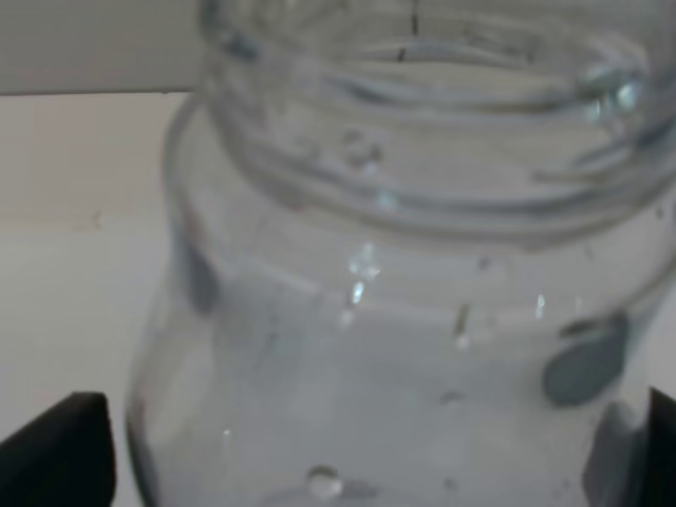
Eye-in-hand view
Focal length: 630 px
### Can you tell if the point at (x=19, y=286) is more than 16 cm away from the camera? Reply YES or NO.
YES

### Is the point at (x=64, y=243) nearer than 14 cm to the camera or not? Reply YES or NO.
NO

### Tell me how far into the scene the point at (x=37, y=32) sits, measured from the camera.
33.3 cm

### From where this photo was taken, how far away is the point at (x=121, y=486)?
19.0 cm

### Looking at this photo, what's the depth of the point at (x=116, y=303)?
24.2 cm

